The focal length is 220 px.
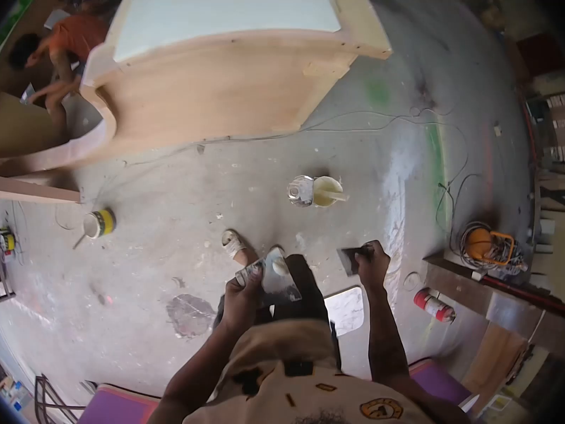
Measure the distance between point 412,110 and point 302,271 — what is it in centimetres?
144.1

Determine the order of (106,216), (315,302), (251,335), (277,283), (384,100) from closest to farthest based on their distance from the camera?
(277,283), (251,335), (315,302), (106,216), (384,100)

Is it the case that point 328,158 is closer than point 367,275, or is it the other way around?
point 367,275

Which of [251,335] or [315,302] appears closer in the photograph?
[251,335]

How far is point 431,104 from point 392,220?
1052mm

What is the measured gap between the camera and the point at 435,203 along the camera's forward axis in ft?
4.507

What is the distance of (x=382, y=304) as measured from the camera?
0.465 meters

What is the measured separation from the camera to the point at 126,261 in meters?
1.110

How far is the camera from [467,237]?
1332 mm

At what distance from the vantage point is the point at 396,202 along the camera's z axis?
4.406 ft

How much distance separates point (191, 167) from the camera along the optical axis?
1.137 m

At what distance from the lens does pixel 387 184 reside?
1.305m

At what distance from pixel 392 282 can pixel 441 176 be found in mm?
904

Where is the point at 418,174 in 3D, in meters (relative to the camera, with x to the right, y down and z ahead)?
(1.007, -0.274, 1.354)

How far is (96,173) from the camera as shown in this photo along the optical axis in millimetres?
998

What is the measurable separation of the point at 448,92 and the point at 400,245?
4.889ft

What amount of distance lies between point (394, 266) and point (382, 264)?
1.081 m

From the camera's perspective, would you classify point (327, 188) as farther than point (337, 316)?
No

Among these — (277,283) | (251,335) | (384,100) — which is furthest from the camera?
(384,100)

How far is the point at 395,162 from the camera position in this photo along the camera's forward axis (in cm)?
130.6

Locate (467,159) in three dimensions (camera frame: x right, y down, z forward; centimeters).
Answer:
(168.3, -46.2, 138.3)

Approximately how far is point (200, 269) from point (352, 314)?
1049mm

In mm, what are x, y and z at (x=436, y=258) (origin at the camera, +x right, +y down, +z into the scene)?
(1247, 379, 1402)
